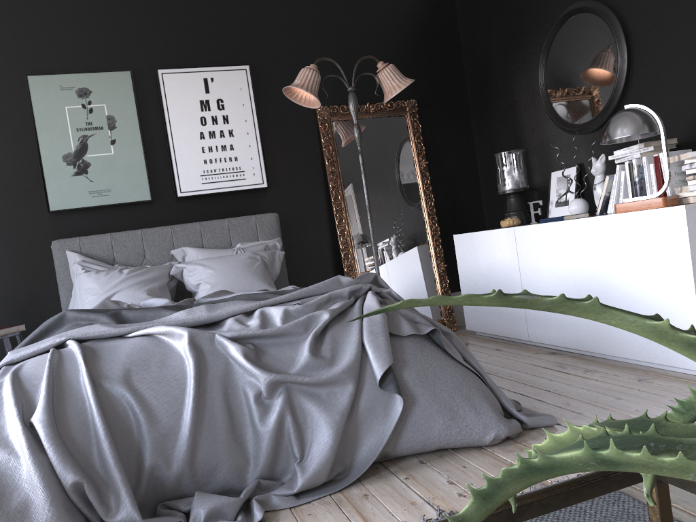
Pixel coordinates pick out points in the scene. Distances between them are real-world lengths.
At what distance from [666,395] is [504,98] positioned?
10.7 feet

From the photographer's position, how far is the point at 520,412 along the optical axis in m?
2.85

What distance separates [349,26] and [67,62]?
2429mm

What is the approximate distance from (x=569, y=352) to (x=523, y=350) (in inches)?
13.9

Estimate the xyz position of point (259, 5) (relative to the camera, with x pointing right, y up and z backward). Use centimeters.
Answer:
(-77, 233, -526)

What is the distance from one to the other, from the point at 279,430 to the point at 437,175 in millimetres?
3920

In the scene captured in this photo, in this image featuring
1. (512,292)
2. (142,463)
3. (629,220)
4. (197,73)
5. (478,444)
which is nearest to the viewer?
(142,463)

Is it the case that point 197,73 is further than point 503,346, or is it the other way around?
point 197,73

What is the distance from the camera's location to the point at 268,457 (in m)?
2.34

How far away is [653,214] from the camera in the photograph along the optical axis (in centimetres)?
315

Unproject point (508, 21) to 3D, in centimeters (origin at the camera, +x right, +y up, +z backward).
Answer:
(136, 213, -511)

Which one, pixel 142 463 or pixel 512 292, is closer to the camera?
pixel 142 463

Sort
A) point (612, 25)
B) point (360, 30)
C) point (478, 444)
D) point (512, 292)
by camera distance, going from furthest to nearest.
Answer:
point (360, 30)
point (512, 292)
point (612, 25)
point (478, 444)

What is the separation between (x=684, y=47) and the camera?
3.57 metres

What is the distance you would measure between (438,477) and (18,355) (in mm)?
1817

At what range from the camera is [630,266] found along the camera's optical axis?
3362mm

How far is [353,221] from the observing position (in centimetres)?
540

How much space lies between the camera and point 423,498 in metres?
2.16

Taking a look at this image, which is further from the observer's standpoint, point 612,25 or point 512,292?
point 512,292

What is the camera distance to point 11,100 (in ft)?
15.3

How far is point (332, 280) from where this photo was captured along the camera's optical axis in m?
3.05

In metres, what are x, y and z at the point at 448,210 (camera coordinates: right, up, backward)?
(0.97, 0.61, -5.82)

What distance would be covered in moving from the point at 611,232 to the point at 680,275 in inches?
19.8
